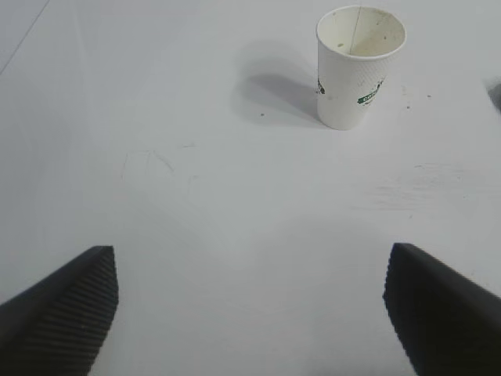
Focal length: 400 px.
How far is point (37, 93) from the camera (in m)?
0.529
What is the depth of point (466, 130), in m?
0.496
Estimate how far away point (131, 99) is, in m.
0.524
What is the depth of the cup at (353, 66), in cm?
43.8
